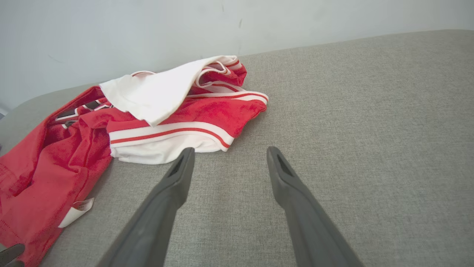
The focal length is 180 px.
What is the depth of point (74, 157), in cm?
18.5
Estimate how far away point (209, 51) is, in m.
0.470
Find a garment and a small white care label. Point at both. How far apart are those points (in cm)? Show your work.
Garment: at (147, 94), depth ≈ 18.5 cm
Small white care label: at (81, 207), depth ≈ 17.2 cm
Gap in the image plane ≈ 12.8 cm
Depth gap = 18.5 - 17.2 = 1.3 cm
Total distance = √(gap in the image plane² + depth gap²) = √(12.8² + 1.3²) = 12.9 cm
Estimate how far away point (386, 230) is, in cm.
12.4
